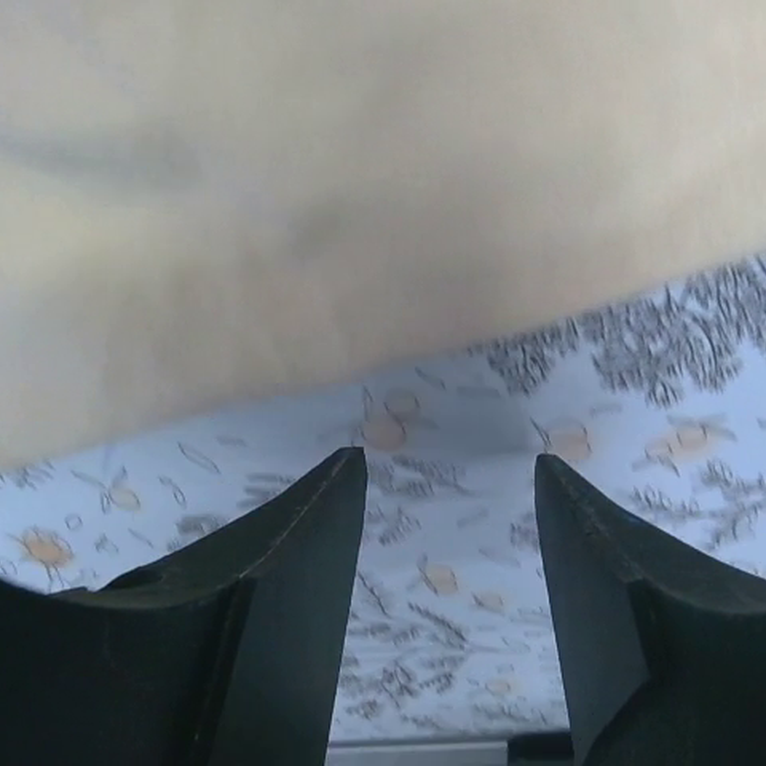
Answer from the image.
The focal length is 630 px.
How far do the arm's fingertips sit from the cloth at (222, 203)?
0.076 m
